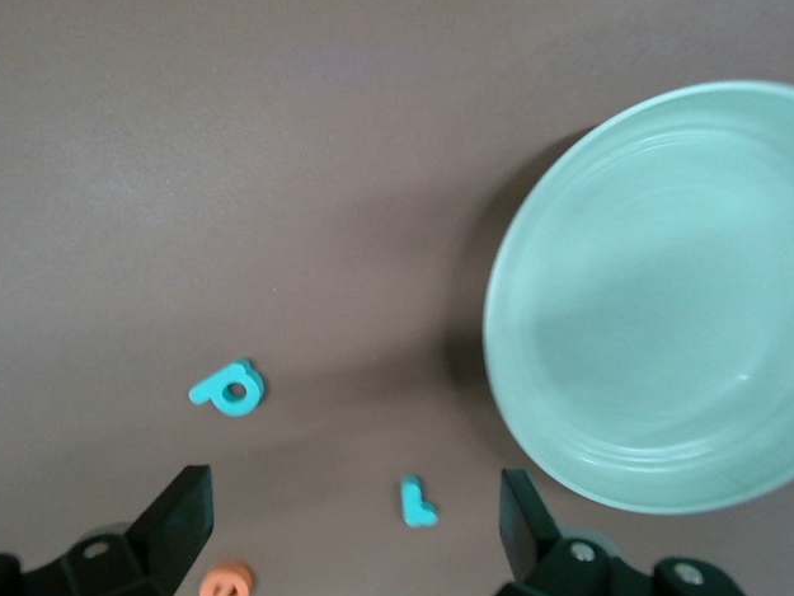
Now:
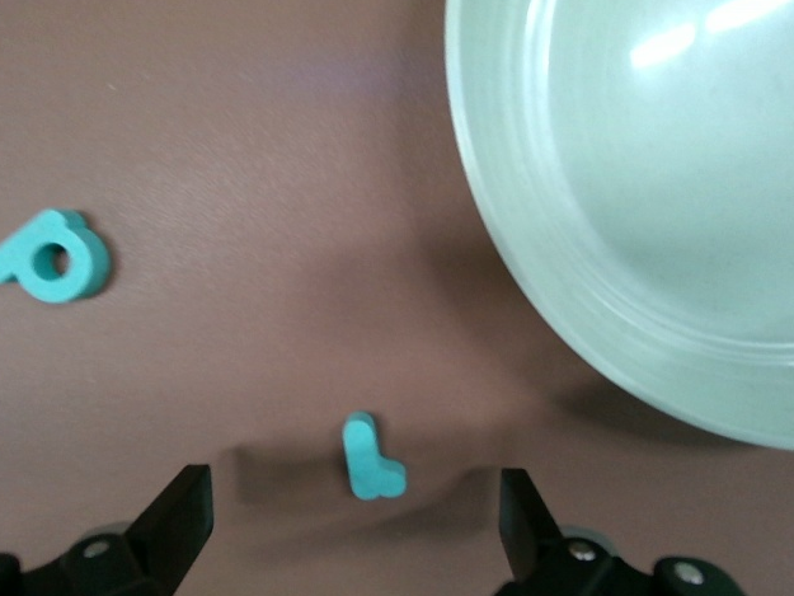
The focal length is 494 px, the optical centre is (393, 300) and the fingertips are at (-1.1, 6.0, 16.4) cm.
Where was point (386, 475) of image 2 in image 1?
[426, 513]
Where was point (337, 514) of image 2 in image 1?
[393, 533]
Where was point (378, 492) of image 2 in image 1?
[420, 522]
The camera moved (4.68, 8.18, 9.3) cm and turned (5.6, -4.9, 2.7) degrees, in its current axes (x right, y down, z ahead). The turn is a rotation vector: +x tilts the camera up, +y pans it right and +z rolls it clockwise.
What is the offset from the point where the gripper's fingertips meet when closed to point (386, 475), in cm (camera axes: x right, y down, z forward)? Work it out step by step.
Match in image 1: (426, 513)
Lens distortion: small
With the camera's turn undone = (426, 513) rotated by (-5.6, 4.9, -2.7) degrees = (483, 573)
Disparity in y = 573 - 475 = 98 px
Pixels from centre = 573 - 300 = 273 px
Depth = (focal length * move down - pixels from centre * move ahead) / disparity = (494 * 8.18 - 273 * 9.3) / 98 = (4040.92 - 2538.9) / 98 = 1502.02 / 98 = 15.3 cm
Right of the camera = (x - centre x) * depth / focal length = (386 - 393) * 15.3 / 494 = -0.2 cm
Down from the camera = (y - centre y) * depth / focal length = (475 - 300) * 15.3 / 494 = 5.4 cm
From the fingertips = (right, down, depth) - fingertips = (-0.2, 5.4, 15.3) - (-1.1, 6.0, 16.4) = (0.9, -0.6, -1.1) cm
Between the fingers? yes
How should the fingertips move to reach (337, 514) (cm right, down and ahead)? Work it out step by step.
Match in image 1: (393, 533)
Lens distortion: small
With the camera's turn undone = (393, 533) rotated by (-5.6, 4.9, -2.7) degrees = (449, 595)
Disparity in x = 449 - 337 = 112 px
Pixels from centre = 449 - 393 = 56 px
Depth = (focal length * move right - pixels from centre * move ahead) / disparity = (494 * 4.68 - 56 * 9.3) / 112 = (2311.92 - 520.8) / 112 = 1791.12 / 112 = 16.0 cm
Right of the camera = (x - centre x) * depth / focal length = (337 - 393) * 16.0 / 494 = -1.8 cm
Down from the camera = (y - centre y) * depth / focal length = (514 - 300) * 16.0 / 494 = 6.9 cm
From the fingertips = (right, down, depth) - fingertips = (-1.8, 6.9, 16.0) - (-1.1, 6.0, 16.4) = (-0.7, 0.9, -0.4) cm
Between the fingers? yes
